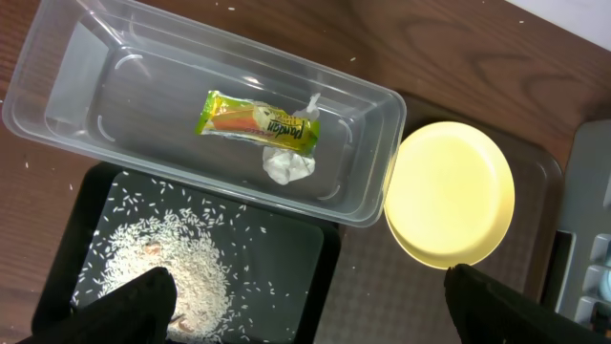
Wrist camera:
**From this vantage point, how far off is the spot at (474,187)? A rough figure will do.**
The depth is 42 cm.

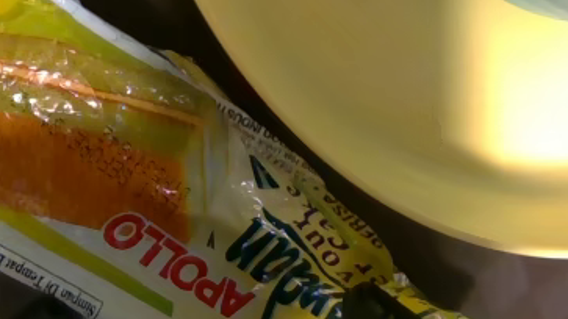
**From this vantage point, how far off is the spot at (11,127)? A rough figure will do.**
The depth is 7 cm.

